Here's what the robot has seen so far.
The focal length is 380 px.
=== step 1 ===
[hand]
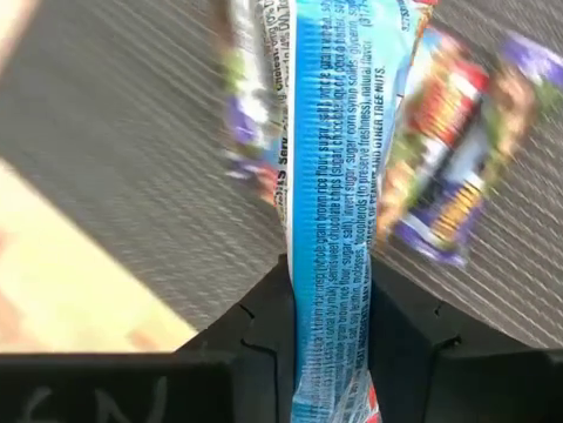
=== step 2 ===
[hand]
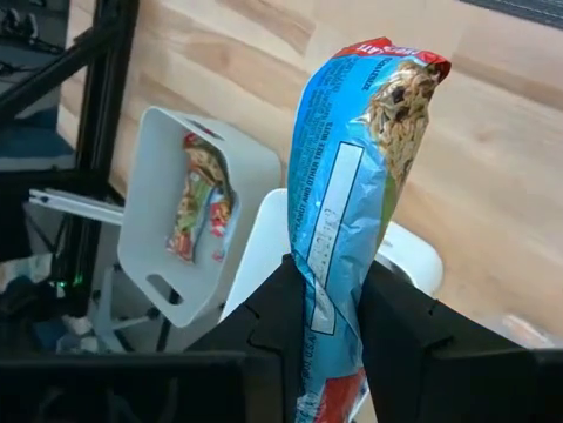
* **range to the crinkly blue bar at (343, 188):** 8.4 centimetres
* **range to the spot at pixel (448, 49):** 27.1 centimetres
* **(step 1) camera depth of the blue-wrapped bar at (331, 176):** 7.1 centimetres
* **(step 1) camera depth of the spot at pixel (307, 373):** 8.3 centimetres
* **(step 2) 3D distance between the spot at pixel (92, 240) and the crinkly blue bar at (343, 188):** 67.1 centimetres
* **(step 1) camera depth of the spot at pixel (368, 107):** 7.1 centimetres
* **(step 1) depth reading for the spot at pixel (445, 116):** 21.1 centimetres
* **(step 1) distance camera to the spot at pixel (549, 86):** 20.8 centimetres
